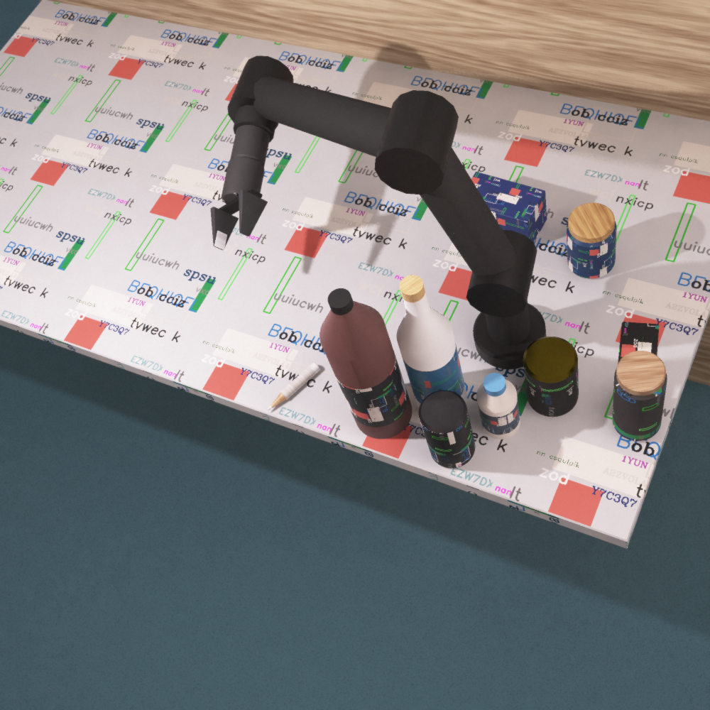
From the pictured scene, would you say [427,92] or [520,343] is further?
[520,343]

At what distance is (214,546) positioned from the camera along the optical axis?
93.25 inches

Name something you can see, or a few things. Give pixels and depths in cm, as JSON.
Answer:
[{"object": "jar", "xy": [639, 395], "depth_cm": 125.8}]

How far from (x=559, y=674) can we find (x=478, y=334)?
95.1 cm

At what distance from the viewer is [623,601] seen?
210.7 centimetres

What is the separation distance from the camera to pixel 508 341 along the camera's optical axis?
4.717ft

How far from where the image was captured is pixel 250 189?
4.687 feet

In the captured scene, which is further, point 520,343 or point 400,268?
point 400,268

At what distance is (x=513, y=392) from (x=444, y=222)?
0.884ft

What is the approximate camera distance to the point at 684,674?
200.7cm

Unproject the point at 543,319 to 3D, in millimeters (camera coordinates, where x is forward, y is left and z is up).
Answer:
(1461, -283, 53)

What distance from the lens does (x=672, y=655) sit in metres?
2.030

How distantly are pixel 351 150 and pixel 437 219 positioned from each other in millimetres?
573

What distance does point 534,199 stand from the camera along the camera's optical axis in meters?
1.527

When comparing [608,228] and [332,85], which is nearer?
[608,228]

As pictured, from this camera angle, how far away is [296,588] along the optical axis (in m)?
2.271

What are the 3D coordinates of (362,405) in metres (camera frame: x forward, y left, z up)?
(1.360, -0.010, -0.070)

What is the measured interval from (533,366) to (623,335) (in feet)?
0.661
